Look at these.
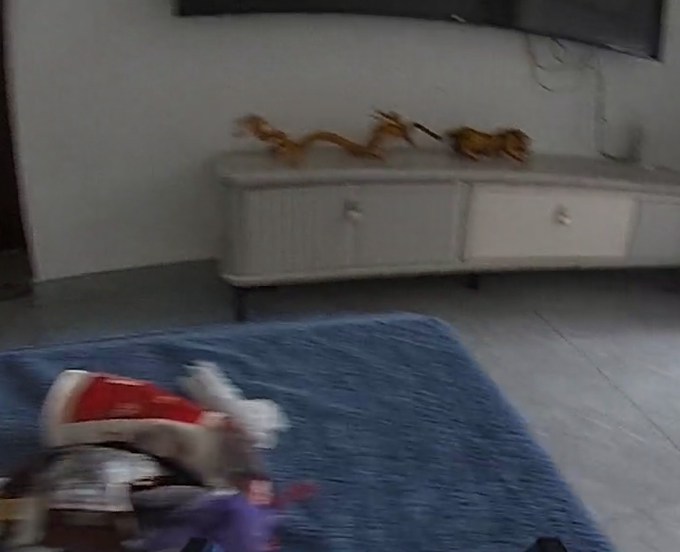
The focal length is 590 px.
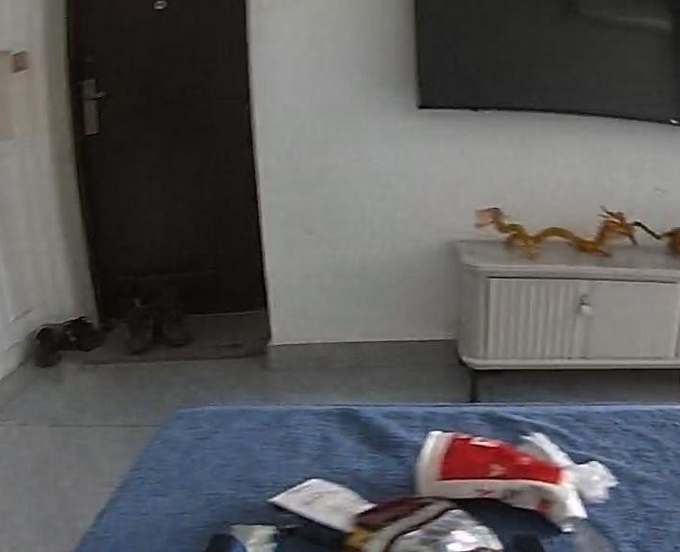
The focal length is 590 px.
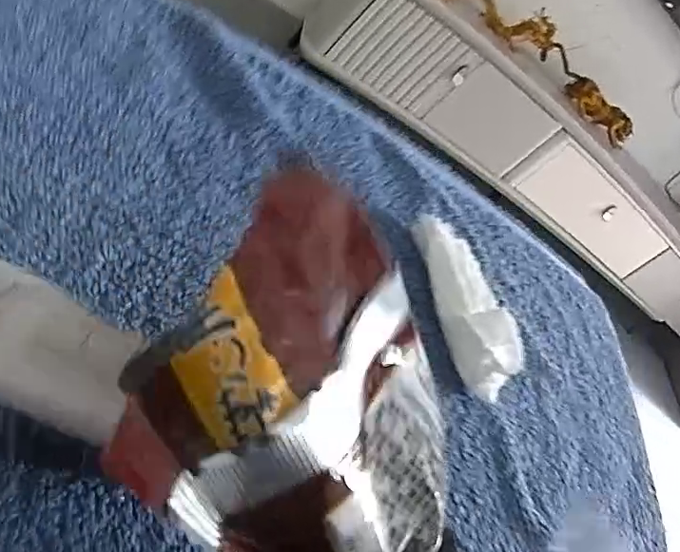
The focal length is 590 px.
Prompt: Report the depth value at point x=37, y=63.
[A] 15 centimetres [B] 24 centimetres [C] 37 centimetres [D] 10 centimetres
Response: B

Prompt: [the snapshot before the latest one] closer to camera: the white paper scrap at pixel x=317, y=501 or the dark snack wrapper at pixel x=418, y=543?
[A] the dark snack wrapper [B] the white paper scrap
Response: A

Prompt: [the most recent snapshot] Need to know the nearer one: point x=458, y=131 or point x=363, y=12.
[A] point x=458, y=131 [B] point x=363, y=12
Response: B

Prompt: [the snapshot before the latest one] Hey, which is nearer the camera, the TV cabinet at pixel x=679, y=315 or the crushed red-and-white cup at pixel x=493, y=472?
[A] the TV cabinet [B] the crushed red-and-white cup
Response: B

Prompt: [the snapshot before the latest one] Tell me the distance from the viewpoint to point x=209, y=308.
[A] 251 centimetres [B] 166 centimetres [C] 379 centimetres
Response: A

